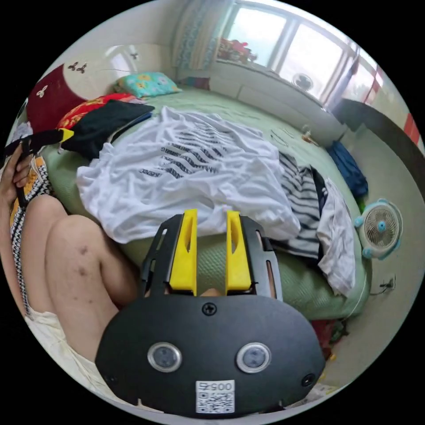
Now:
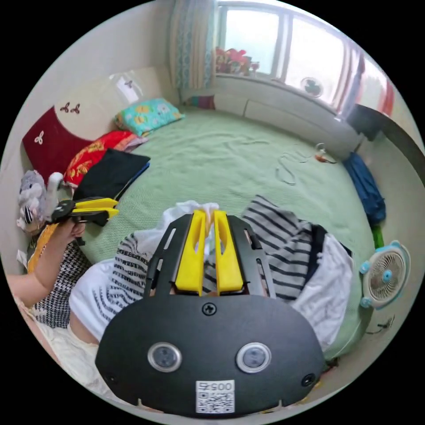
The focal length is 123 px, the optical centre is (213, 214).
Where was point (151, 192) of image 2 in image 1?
[156, 129]
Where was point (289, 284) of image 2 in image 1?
[306, 205]
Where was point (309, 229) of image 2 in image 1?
[310, 169]
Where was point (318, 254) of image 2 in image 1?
[323, 189]
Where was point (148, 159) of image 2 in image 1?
[152, 108]
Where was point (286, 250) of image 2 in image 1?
[295, 180]
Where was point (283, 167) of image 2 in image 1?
[276, 135]
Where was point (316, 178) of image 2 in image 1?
[304, 150]
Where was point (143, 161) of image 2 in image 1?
[146, 110]
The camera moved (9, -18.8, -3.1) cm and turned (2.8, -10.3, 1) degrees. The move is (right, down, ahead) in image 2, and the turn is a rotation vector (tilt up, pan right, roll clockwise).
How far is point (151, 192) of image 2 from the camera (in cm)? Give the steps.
In image 1: (156, 129)
Lens distortion: too large to triangulate
Estimated depth ~ 41.2 cm
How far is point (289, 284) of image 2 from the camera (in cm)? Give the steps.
In image 1: (306, 205)
Lens distortion: too large to triangulate
Estimated depth ~ 24.4 cm
